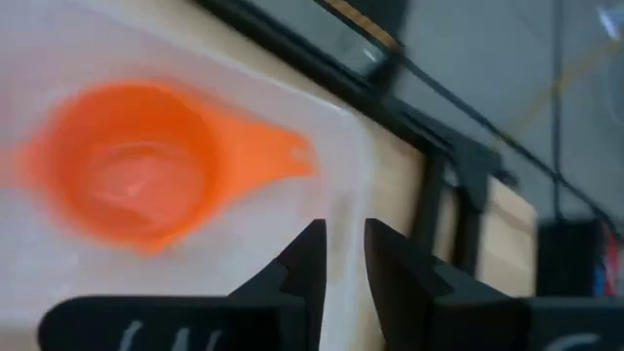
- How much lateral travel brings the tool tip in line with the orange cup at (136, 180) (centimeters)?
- Roughly 12.2 centimeters to the left.
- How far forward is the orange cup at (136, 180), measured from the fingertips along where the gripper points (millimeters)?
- Close to 90 millimeters.
